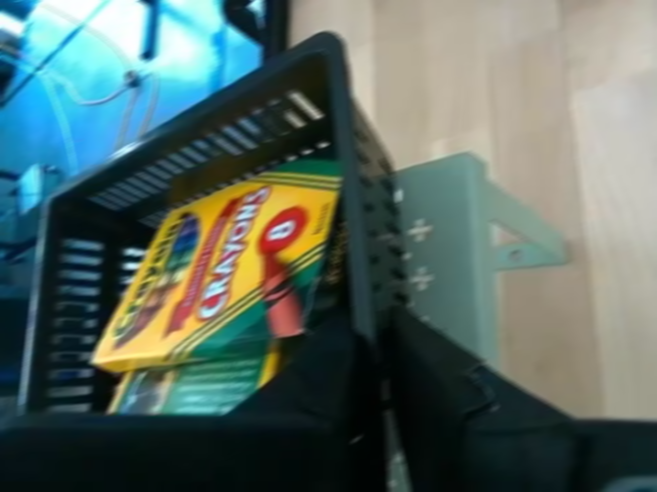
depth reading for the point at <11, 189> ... 319.5 centimetres
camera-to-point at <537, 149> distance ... 27.9 centimetres
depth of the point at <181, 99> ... 223.2 centimetres
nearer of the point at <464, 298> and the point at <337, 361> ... the point at <337, 361>
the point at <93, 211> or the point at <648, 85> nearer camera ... the point at <93, 211>
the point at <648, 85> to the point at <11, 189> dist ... 387.4 centimetres
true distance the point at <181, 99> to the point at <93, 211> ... 224.8 centimetres
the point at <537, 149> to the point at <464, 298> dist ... 18.7 centimetres
